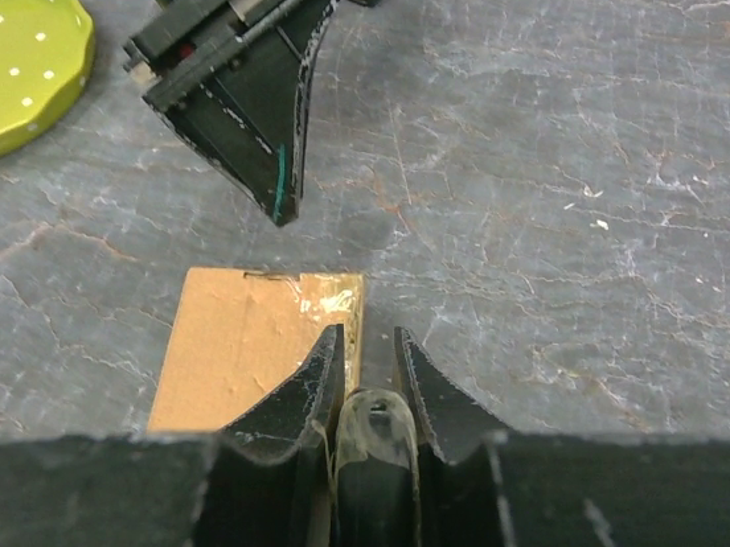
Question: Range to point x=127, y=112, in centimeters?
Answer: 39.5 cm

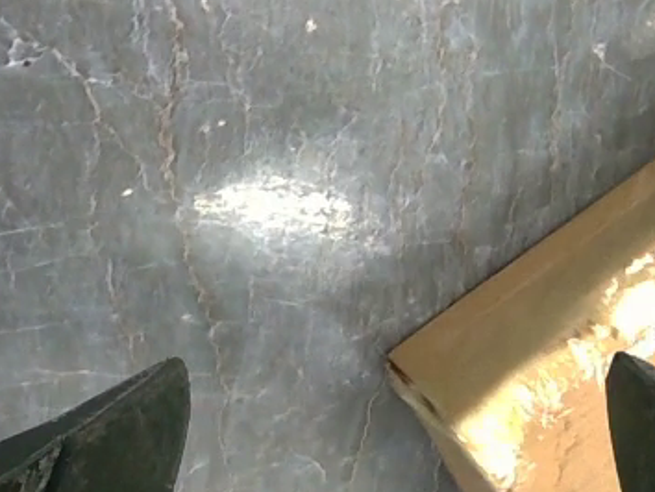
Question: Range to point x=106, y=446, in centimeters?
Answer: 11.1 cm

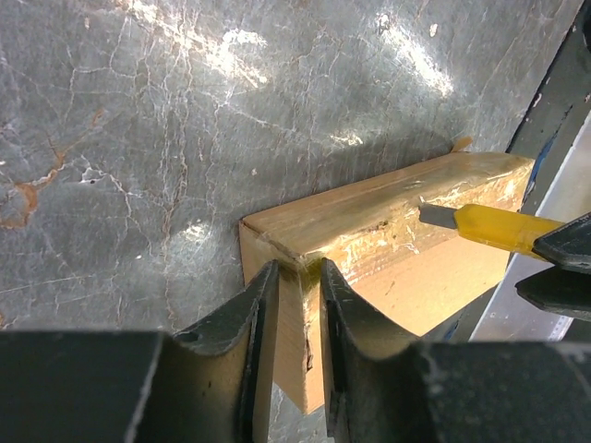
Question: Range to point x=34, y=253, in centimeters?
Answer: 12.9 cm

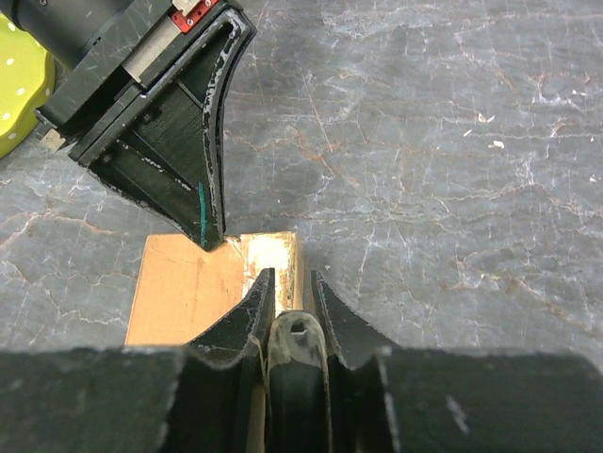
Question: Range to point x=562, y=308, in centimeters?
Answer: 22.4 cm

